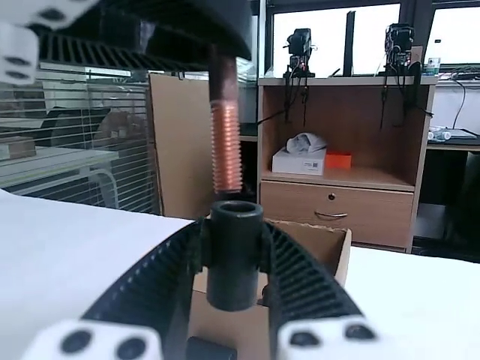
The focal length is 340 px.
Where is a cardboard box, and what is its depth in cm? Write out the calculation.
Position in the image: (307, 163)
Edge pixels: (272, 161), (323, 162)
Span in the image = sqrt((323 - 272)^2 + (162 - 161)^2) = 51 px
Physical span ≈ 18.7 cm
Distance = focal length * physical span / span in the image = 340 * 18.7 / 51 = 124.7 cm
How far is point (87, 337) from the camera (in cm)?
7.2
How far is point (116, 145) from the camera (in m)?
1.15
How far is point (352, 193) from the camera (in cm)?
111.8
